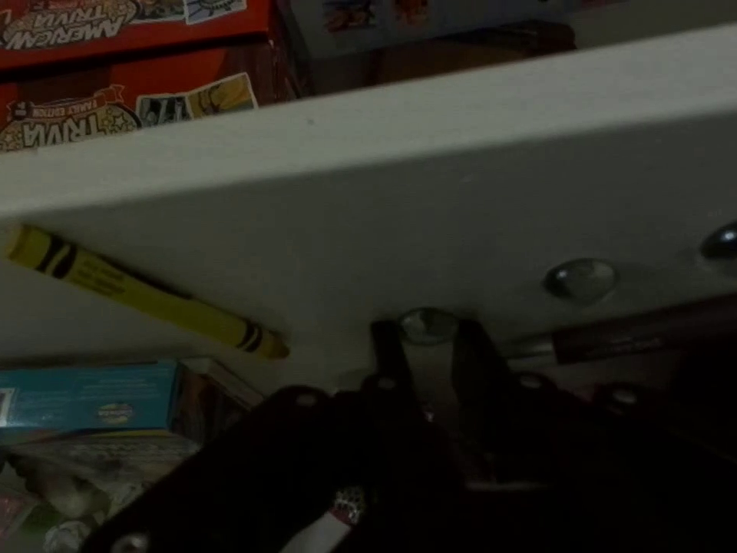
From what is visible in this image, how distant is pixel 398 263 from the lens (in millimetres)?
142

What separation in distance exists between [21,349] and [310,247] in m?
0.122

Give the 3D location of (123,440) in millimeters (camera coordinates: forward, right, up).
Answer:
(181, -81, -55)

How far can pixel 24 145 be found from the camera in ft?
1.102

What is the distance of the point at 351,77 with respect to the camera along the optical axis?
39.1 cm

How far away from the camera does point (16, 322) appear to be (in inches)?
6.60

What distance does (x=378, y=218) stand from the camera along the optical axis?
125 mm

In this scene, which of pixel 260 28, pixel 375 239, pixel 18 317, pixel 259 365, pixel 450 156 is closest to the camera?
pixel 450 156

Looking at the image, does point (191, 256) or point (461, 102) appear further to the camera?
point (191, 256)

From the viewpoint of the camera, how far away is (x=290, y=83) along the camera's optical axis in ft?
1.152

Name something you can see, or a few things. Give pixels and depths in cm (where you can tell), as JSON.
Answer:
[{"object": "yellow crayon", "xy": [148, 296], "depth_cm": 14.5}, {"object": "blue box", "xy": [64, 399], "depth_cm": 17.9}, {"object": "dark pen", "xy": [670, 326], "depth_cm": 16.2}, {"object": "shiny clear glass gem", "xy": [429, 324]}]

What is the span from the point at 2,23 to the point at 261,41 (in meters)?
0.185

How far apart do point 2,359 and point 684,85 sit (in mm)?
217

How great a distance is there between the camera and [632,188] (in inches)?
4.61

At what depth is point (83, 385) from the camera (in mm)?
181

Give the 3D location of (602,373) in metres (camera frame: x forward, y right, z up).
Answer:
(0.197, 0.079, -0.033)

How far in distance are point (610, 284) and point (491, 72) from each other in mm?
63
